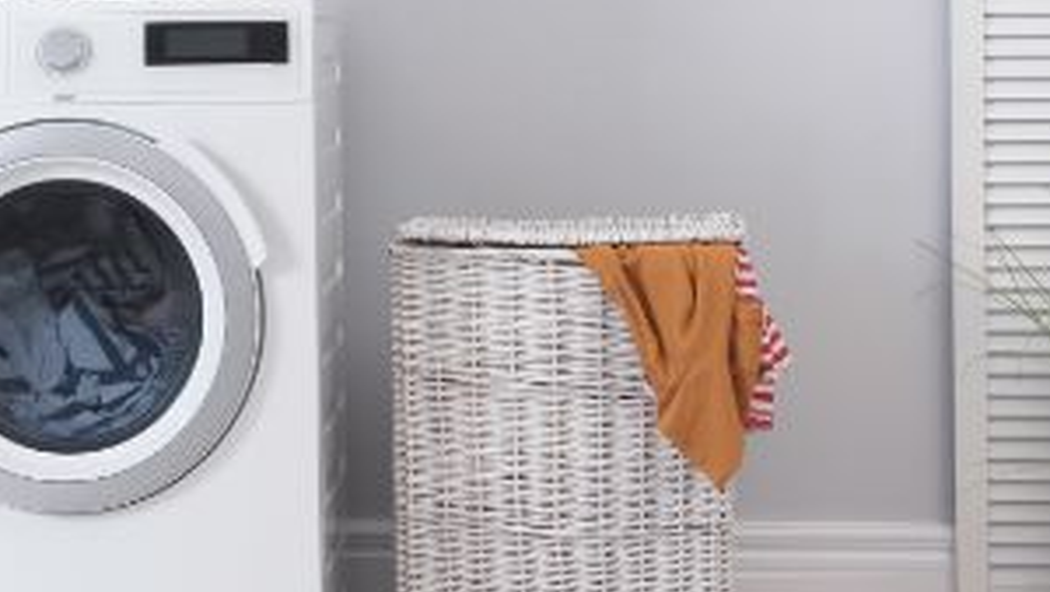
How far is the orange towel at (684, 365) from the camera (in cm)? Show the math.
Edges: (616, 244), (729, 489)
True span ~ 30.8 cm
Span in the image = sqrt((729 - 616)**2 + (489 - 244)**2) = 270 px
Focal length ~ 2920 px
Depth = focal length * true span / span in the image = 2920 * 30.8 / 270 = 333.1 cm
